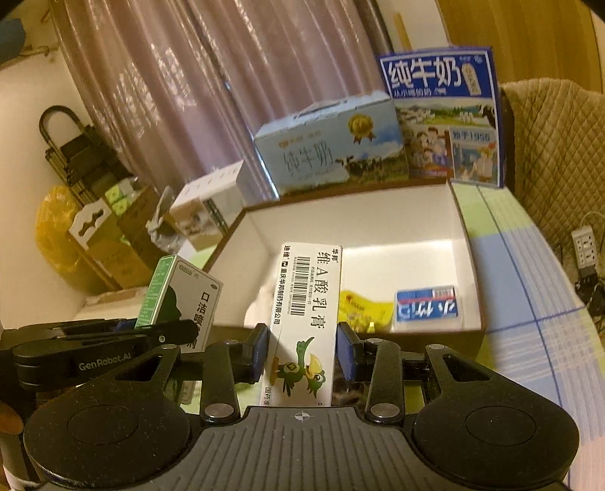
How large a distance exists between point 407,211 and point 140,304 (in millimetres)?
1184

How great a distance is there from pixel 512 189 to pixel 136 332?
745 mm

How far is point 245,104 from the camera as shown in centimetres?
129.3

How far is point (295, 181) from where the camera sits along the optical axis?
22.02 inches

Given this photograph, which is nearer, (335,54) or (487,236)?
(487,236)

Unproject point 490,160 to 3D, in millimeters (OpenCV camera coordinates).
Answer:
(363, -197, 433)

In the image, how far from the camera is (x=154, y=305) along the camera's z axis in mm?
195

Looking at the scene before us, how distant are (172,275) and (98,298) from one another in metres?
1.563

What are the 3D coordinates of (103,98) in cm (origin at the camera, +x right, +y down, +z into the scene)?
(-130.8, -108.3, 128.0)

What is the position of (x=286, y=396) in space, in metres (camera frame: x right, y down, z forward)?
(-0.008, 0.065, 0.127)

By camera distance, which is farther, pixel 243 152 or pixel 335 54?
pixel 243 152

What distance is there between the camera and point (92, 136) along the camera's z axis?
144.0cm

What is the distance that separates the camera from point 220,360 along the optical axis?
8.2 cm

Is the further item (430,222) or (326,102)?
(326,102)

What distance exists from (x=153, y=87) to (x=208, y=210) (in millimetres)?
1284

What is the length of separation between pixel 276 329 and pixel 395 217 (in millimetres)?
333

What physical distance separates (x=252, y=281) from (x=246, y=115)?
46.62 inches

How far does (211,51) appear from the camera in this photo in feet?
3.613

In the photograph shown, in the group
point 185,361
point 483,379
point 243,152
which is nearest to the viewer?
point 483,379

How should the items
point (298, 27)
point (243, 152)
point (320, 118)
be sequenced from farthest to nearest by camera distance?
point (243, 152) → point (298, 27) → point (320, 118)

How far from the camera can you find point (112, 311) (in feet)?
3.838

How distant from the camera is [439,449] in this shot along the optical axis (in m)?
0.042

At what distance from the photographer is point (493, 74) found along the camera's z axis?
12.37 inches
